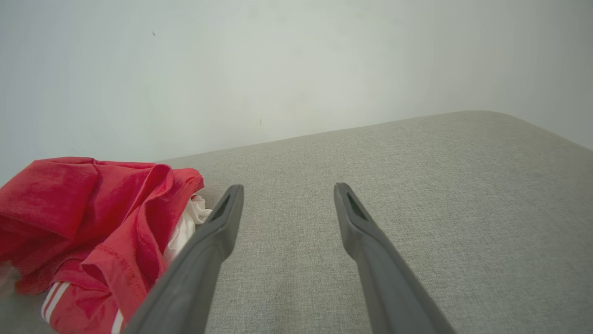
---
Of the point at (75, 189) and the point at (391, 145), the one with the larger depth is the point at (391, 145).
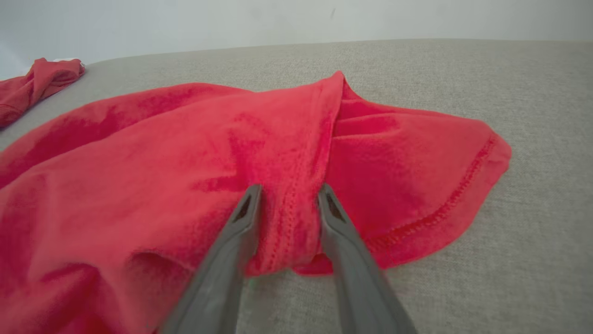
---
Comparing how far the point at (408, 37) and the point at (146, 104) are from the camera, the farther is the point at (408, 37).
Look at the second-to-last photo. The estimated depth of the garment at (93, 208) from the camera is 8.5 inches.
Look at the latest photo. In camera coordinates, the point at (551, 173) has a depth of 4.6 inches.
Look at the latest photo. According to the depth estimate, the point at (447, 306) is 3.7 inches from the camera.
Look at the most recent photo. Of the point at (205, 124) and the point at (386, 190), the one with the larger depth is the point at (205, 124).
